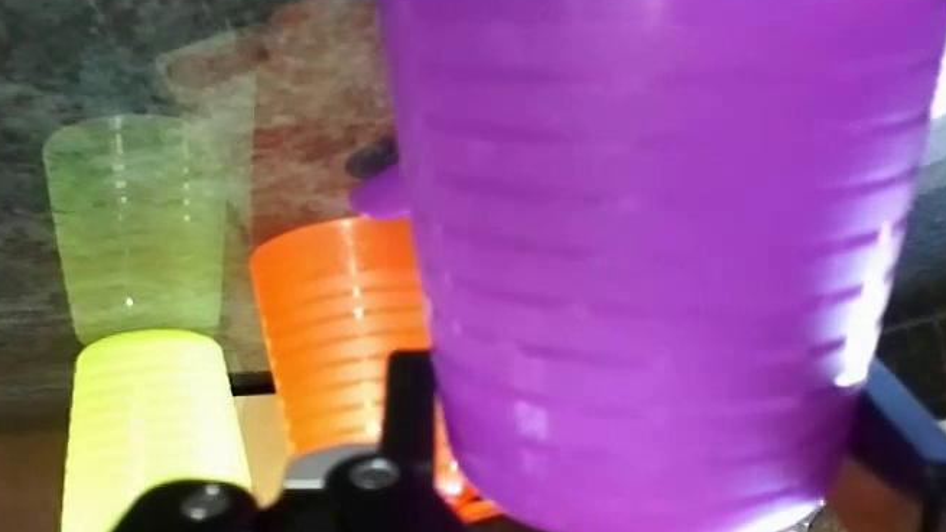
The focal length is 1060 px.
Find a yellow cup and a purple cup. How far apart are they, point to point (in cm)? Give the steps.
Yellow cup: pixel (155, 431), depth ≈ 40.1 cm
Purple cup: pixel (669, 5), depth ≈ 10.5 cm
Gap in the image plane ≈ 15.0 cm
Depth gap = 40.1 − 10.5 = 29.6 cm
Straight-line distance = √(gap in the image plane² + depth gap²) = √(15.0² + 29.6²) = 33.2 cm
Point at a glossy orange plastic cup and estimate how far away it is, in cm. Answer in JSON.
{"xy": [341, 304], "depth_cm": 31.3}
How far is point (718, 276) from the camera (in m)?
0.121
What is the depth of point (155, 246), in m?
0.320
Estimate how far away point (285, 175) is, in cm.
27.6
